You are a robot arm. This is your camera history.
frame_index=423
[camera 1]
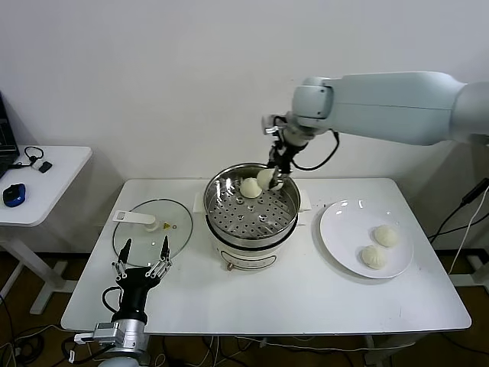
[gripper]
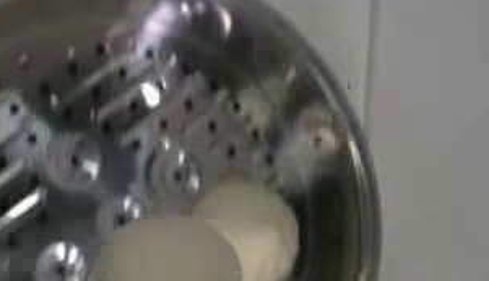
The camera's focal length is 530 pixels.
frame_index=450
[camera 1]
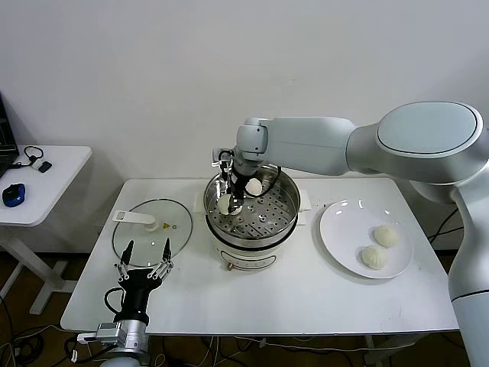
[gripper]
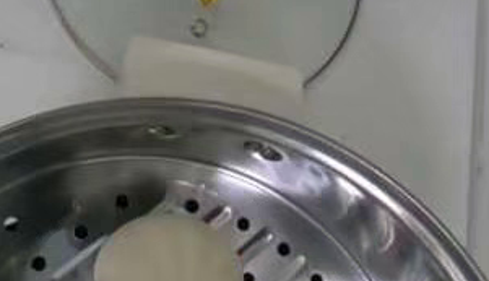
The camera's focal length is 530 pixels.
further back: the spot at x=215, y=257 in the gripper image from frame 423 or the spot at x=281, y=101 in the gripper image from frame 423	The spot at x=281, y=101 in the gripper image from frame 423
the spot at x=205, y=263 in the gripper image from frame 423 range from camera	9 inches
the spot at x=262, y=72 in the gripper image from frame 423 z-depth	15 inches
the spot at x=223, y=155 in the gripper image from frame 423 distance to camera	15 inches
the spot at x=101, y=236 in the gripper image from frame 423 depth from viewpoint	14 inches
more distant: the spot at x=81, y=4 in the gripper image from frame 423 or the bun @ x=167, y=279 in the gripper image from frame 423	The spot at x=81, y=4 in the gripper image from frame 423
